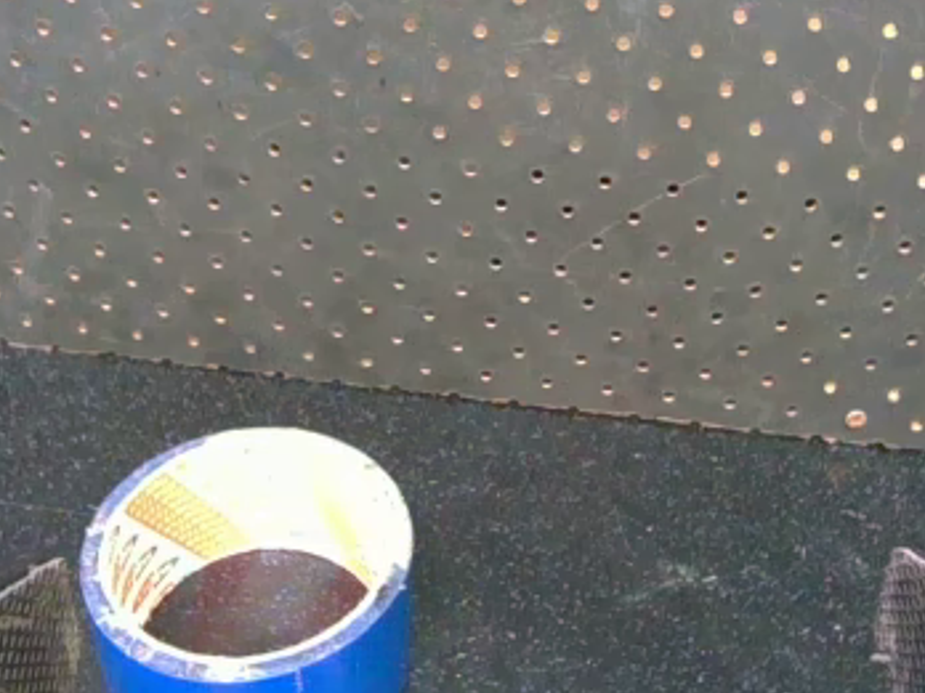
Operator: I need to line up with the tape roll. How far sideways?
[a] left by 7.4 centimetres
[b] right by 7.4 centimetres
Robot: a
Operator: how far is the pegboard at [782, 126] away from the gripper tips
[a] 26.0 centimetres
[b] 13.1 centimetres
Robot: a
Operator: Along the approach vector, what's the offset from the TCP to the tape roll?
[a] 8.6 centimetres
[b] 14.5 centimetres
Robot: b
